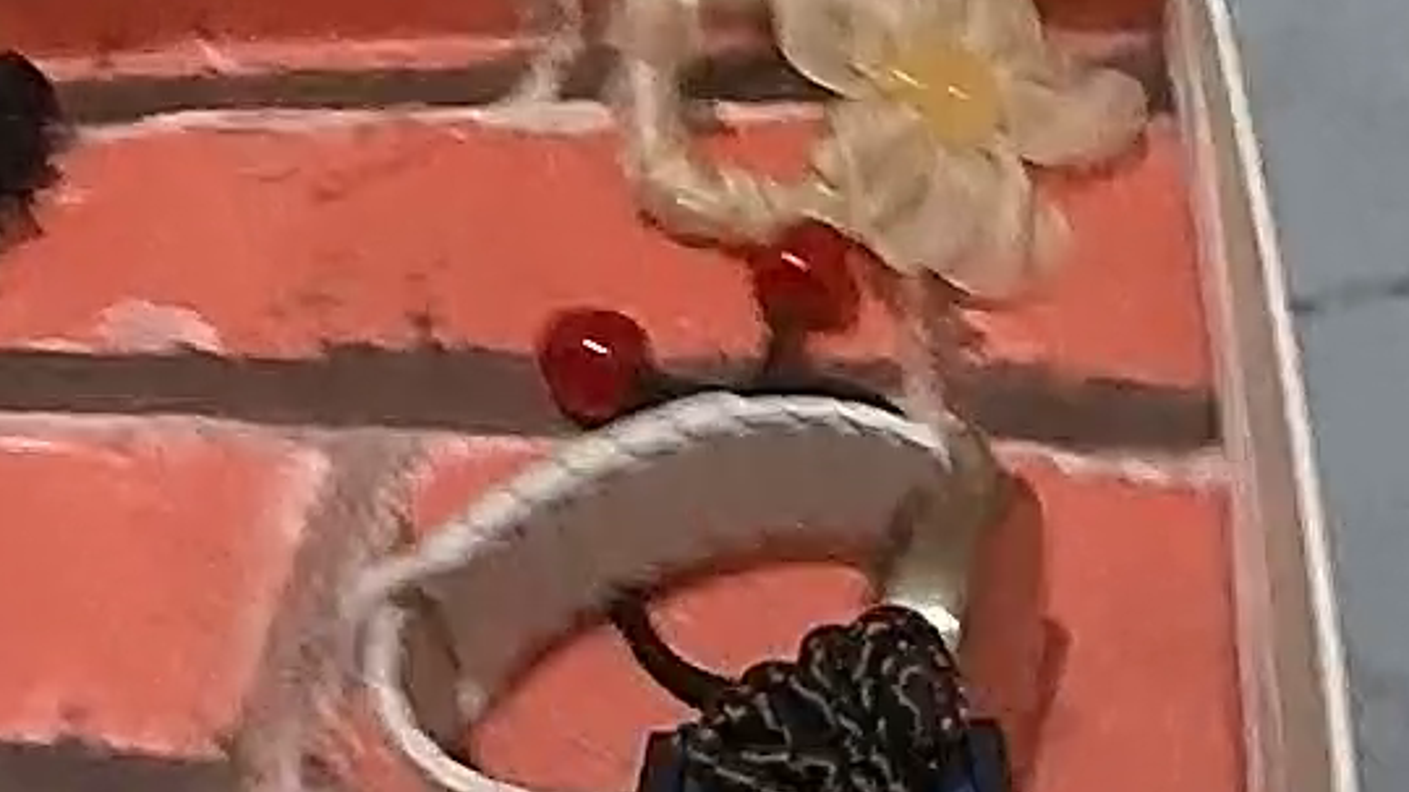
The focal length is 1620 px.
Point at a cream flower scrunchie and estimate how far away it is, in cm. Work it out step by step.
Location: (955, 95)
Opposite edges: (611, 42), (1120, 151)
Size in pixels = sqrt((1120 - 611)^2 + (151 - 42)^2) = 521 px
Real size: about 8.7 cm
Depth = focal length * real size / size in pixels = 1620 * 8.7 / 521 = 27.1 cm
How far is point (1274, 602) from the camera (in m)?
0.179
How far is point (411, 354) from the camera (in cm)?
24.5
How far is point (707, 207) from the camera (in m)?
0.253
